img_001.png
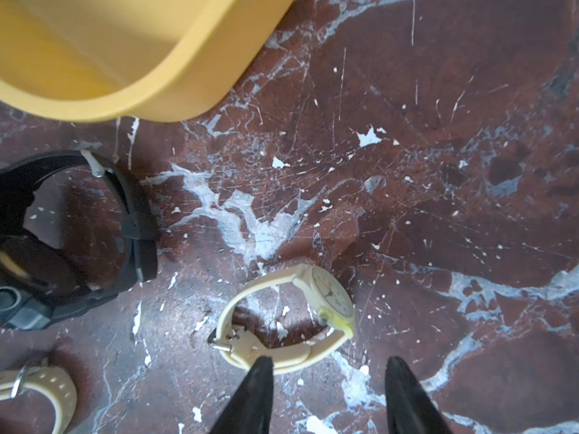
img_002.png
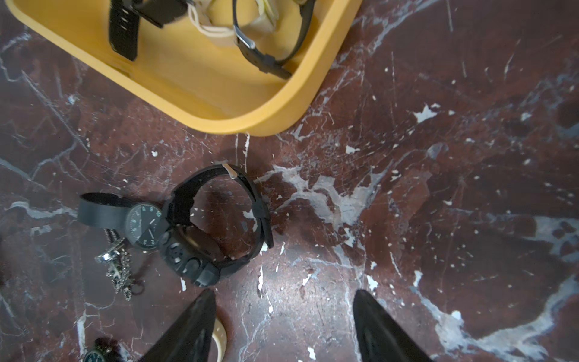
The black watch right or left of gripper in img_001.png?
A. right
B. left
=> B.
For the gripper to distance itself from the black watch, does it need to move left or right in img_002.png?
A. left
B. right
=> B.
